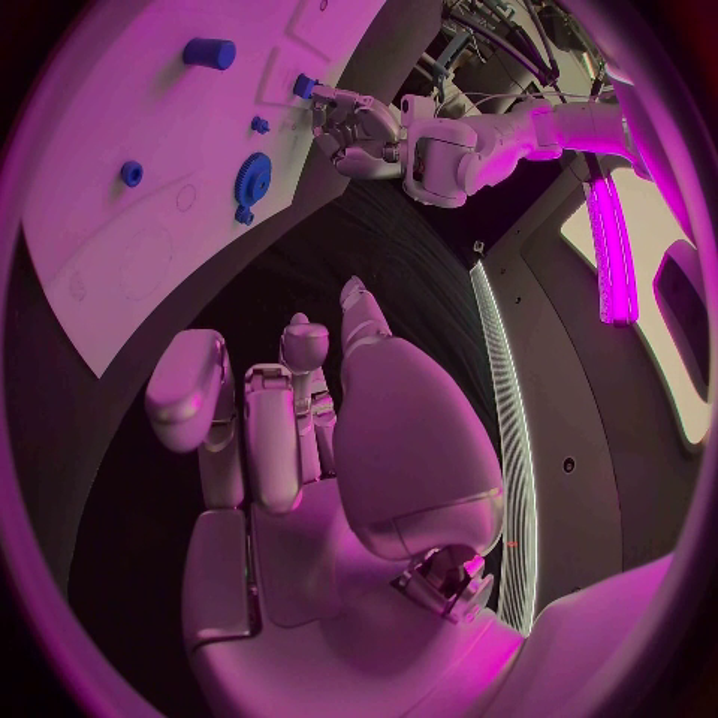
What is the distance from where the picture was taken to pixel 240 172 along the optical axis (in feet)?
0.53

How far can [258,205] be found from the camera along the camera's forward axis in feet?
0.76

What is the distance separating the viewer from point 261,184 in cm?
18.8

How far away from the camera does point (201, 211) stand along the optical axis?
0.478 ft

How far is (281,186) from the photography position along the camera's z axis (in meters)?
0.26

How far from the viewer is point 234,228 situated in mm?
208

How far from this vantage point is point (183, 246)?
14.7 centimetres

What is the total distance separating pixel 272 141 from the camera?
17.4 cm
